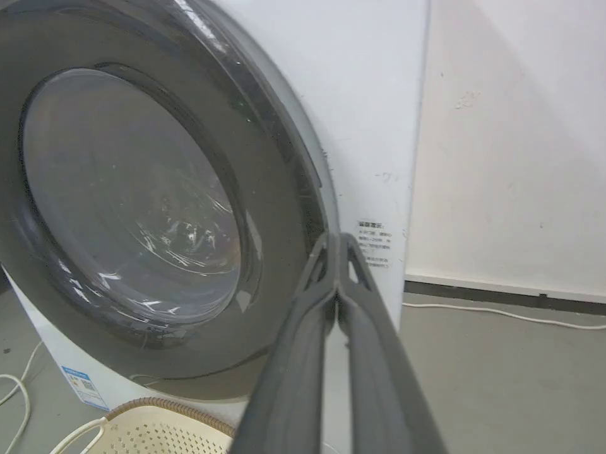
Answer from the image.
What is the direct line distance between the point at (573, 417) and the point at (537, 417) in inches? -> 2.8
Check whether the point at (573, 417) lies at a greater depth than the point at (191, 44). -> Yes.
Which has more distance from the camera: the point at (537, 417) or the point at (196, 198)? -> point at (537, 417)
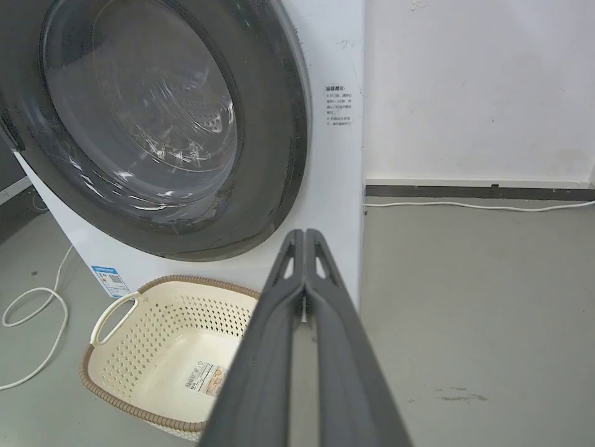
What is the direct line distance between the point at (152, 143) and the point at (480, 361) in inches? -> 27.9
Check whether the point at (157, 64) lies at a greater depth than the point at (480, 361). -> No.
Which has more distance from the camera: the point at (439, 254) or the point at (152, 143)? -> point at (439, 254)
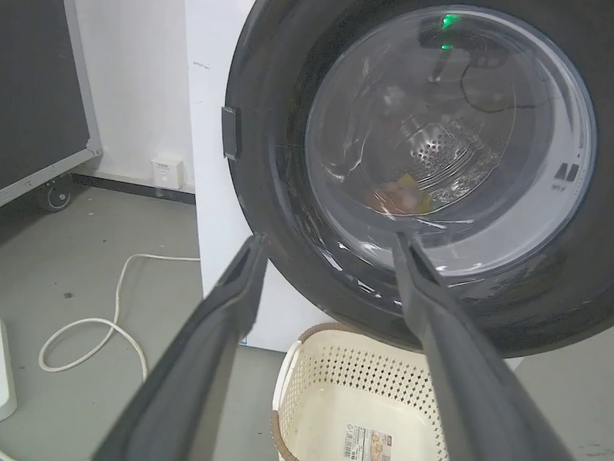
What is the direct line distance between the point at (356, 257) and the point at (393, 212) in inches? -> 3.6
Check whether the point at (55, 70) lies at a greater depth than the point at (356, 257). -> Yes.
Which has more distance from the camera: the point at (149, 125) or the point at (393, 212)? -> point at (149, 125)
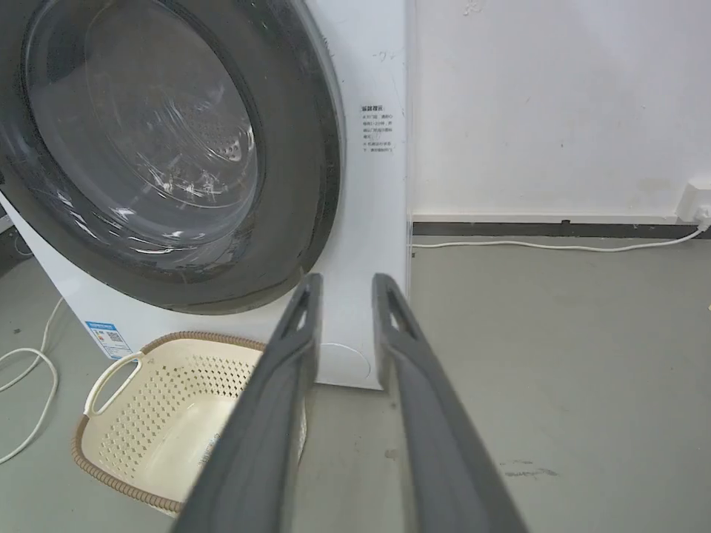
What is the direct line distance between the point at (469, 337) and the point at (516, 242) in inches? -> 14.4
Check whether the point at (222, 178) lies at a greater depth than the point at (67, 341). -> No.
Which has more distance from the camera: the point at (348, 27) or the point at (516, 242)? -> point at (516, 242)
